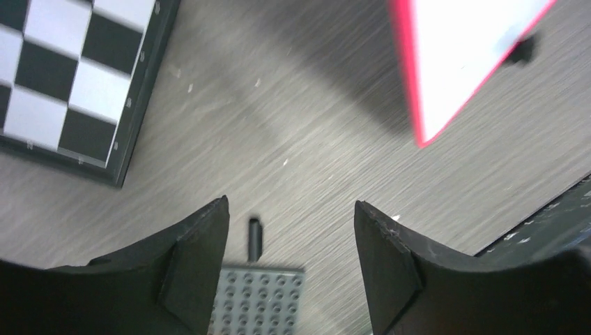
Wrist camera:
fingertips to the whiteboard at pixel (461, 57), forward component along the approach axis only? Give it in cm. roughly 7.8 centimeters
Is the fingertip distance to the board at pixel (83, 47) shorter than 9 centimeters? Write 1 for yes and 0 for no. 0
Test item: indicate whether the whiteboard at pixel (461, 57) is located left or right of the gripper. right
